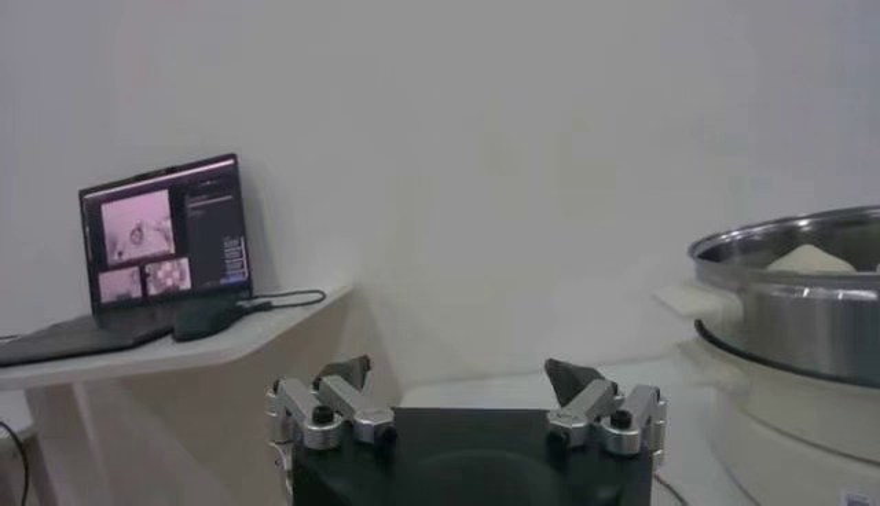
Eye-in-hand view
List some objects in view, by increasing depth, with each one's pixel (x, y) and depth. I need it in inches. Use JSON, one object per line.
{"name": "white electric steamer pot", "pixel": [792, 360], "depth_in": 12.5}
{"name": "black power adapter", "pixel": [201, 318], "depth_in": 22.1}
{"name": "black laptop", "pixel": [157, 241], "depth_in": 33.3}

